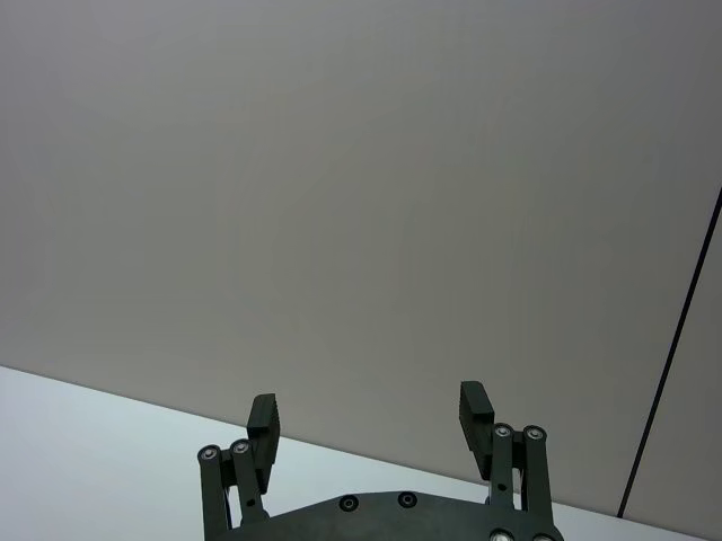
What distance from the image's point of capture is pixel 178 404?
22.01 inches

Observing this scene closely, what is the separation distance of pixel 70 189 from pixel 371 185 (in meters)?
0.337

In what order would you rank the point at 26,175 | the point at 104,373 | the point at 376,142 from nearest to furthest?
the point at 376,142
the point at 26,175
the point at 104,373

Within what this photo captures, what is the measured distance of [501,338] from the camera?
40.9cm

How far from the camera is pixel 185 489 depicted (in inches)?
17.03

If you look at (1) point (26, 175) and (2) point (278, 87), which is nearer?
(2) point (278, 87)

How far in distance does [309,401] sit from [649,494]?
348 millimetres

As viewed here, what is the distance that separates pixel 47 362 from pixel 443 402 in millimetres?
531

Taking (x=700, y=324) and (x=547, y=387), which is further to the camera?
(x=547, y=387)

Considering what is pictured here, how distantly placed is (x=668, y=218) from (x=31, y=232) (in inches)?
25.43

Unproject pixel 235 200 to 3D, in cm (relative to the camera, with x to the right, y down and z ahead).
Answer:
(-12.1, -7.0, 43.6)

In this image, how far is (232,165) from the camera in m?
0.423

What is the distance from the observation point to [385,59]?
13.90 inches

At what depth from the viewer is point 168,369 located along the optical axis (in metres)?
0.541

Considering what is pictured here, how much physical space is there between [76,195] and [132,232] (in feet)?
0.245

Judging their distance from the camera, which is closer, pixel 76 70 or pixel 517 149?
pixel 517 149

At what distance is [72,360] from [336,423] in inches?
14.45

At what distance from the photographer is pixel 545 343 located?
15.65 inches

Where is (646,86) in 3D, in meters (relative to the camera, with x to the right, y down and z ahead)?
(0.201, -0.129, 0.306)

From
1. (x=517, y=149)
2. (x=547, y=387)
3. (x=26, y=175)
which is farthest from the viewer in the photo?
(x=26, y=175)

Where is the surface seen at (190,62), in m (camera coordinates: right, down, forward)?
(-0.152, -0.188, 0.398)

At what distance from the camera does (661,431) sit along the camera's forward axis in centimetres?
39.3

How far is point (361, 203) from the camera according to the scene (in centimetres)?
40.2
